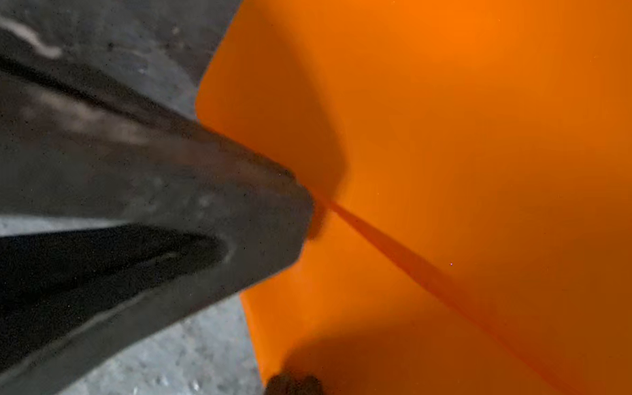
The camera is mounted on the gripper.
> Depth to pixel <344, 24>, please.
7.8 cm
> Can you tell if pixel <224, 52> is more than 6 cm away from the camera? Write 1 for yes and 0 for no.
1
> Where in the image do you see the orange paper, and how far from the camera (in centimetres)?
<589, 45>, 7.1 cm
